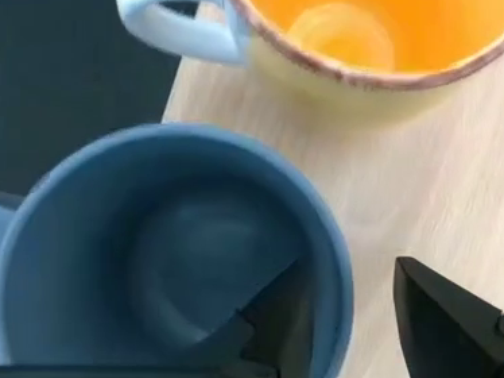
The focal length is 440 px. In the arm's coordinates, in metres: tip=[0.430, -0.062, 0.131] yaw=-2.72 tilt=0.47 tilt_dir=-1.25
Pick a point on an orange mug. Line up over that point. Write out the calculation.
Orange mug: pixel (364, 30)
Spot straight below the gripper: (319, 261)
Error right in the image ≈ 0.017 m
Error up in the image ≈ 0.102 m
Image right, in the arm's axes = (cos(yaw), sin(yaw)) = (cos(-2.72), sin(-2.72)) = (-0.912, -0.409)
Image up, in the arm's axes = (-sin(yaw), cos(yaw)) = (0.409, -0.912)
Move = error right * image right + error up * image up = 0.017 * (-0.912, -0.409) + 0.102 * (0.409, -0.912) = (0.026, -0.100) m
Target = tip + move = (0.430, -0.062) + (0.026, -0.100) = (0.456, -0.162) m
Distance to move = sqrt(0.026^2 + (-0.100)^2) = 0.103 m
Lined up before moving (within 0.02 m)? 0.103 >= 0.02, so no
